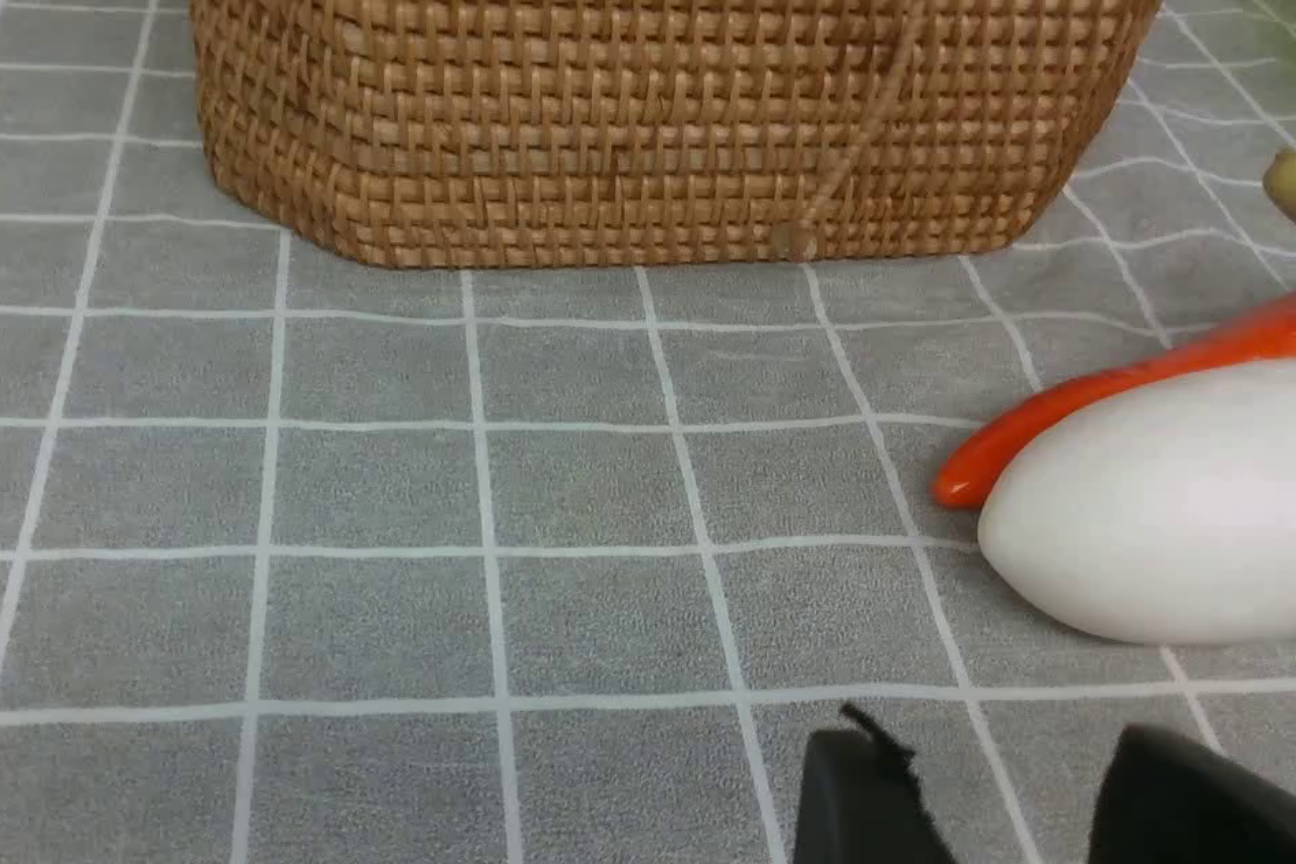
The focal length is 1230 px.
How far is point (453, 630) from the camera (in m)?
0.252
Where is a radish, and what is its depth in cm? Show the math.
Location: (1194, 499)
Edge pixels: (1181, 376), (1181, 644)
Span in the image = 644 − 376 = 268 px
Physical span ≈ 5.5 cm
Depth = focal length × physical span ÷ span in the image = 1230 × 5.5 ÷ 268 = 25.2 cm
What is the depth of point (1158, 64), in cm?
45.6
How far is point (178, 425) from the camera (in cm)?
28.4
